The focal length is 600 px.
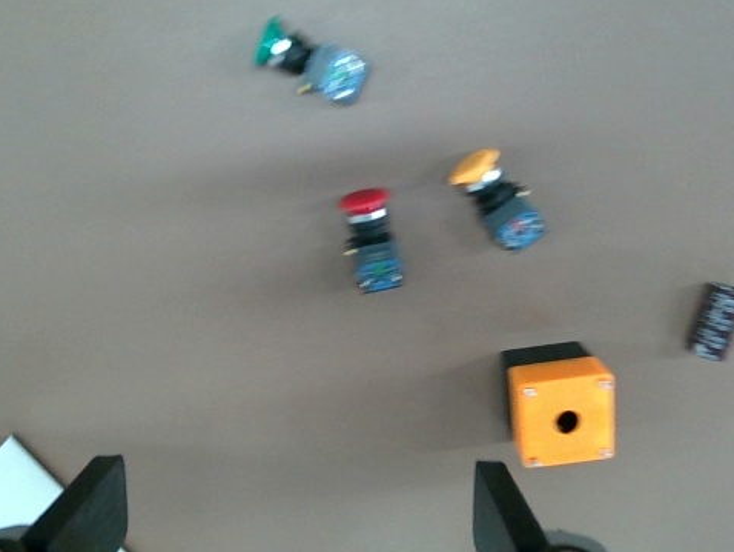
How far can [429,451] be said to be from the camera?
560 millimetres

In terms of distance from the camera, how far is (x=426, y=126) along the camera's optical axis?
1.527 ft

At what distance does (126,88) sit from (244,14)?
108 millimetres

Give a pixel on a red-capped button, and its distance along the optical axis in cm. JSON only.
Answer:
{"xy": [369, 237], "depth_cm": 47.1}

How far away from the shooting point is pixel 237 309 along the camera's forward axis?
0.508 m

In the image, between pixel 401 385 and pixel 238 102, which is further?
pixel 401 385

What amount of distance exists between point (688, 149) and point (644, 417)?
24.3cm

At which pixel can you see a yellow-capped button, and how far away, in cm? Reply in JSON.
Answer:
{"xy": [496, 194], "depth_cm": 46.2}

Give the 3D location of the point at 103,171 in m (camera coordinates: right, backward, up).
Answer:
(-0.212, -0.466, 0.084)

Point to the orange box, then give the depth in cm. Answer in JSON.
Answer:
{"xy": [561, 411], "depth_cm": 48.2}

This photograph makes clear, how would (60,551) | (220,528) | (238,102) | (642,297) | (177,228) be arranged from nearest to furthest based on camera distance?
(60,551) < (238,102) < (177,228) < (642,297) < (220,528)

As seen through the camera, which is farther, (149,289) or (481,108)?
(149,289)

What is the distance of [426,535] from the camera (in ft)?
1.937

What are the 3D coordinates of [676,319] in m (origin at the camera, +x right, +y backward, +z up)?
(0.269, -0.526, -0.037)

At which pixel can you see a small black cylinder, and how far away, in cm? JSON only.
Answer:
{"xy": [720, 319], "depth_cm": 50.5}

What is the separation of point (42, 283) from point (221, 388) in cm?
17.8

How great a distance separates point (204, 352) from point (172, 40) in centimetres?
25.9

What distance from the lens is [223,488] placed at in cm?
56.5

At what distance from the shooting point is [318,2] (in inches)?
17.07

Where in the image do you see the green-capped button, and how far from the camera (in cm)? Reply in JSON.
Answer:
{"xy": [310, 59], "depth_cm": 42.4}

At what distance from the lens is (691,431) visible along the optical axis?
56.3cm

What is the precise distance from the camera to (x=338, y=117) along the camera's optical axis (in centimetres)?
46.1
